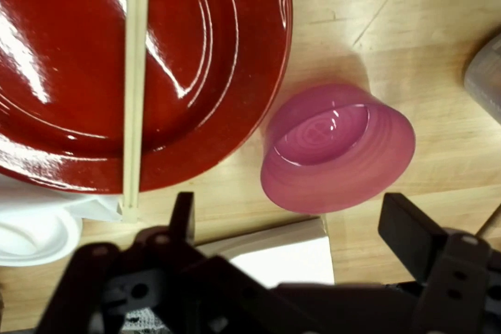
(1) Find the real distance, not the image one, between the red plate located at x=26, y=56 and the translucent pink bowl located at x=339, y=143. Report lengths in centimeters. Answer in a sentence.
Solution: Going straight from the red plate located at x=26, y=56 to the translucent pink bowl located at x=339, y=143 covers 25.3 centimeters.
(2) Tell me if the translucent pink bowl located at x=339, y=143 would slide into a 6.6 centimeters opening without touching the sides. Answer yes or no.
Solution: no
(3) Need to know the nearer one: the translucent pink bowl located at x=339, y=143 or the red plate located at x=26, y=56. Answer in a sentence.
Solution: Comparing the translucent pink bowl located at x=339, y=143 and the red plate located at x=26, y=56, the smaller distance from the camera belongs to the red plate.
